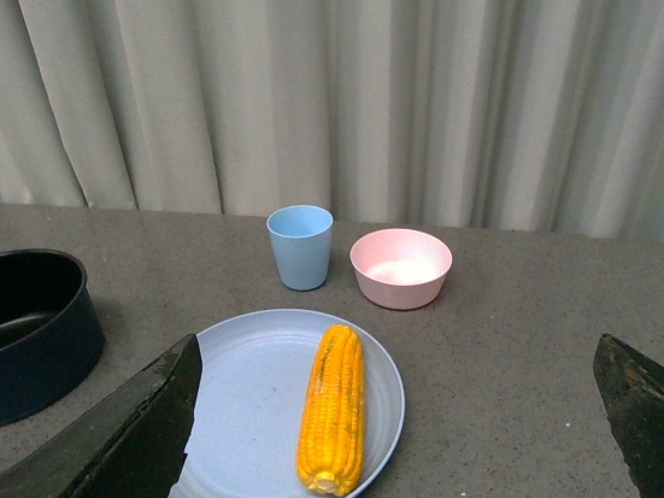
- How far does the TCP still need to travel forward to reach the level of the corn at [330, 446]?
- 145mm
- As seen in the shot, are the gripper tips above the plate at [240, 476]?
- yes
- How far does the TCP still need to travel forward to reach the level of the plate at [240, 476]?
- 148mm
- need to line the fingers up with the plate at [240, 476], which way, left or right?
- left
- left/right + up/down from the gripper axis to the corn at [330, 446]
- 21mm left, then 229mm down
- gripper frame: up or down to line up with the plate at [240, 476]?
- down
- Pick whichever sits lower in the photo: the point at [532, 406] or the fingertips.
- the point at [532, 406]
